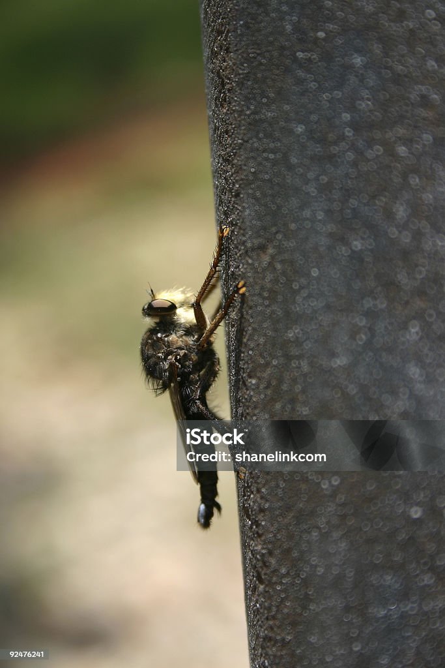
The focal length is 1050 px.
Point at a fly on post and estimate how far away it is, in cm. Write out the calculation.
Pixel: (186, 361)
Endpoints: (202, 526), (221, 227)
Span in pixels = √((221 - 202)² + (526 - 227)²) = 300 px
Real span ≈ 2.7 cm
Distance = focal length × real span / span in pixels = 1050 × 2.7 / 300 = 9.4 cm
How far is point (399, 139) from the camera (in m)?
0.06
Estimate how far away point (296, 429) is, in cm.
6.0
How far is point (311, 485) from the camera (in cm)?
5.9
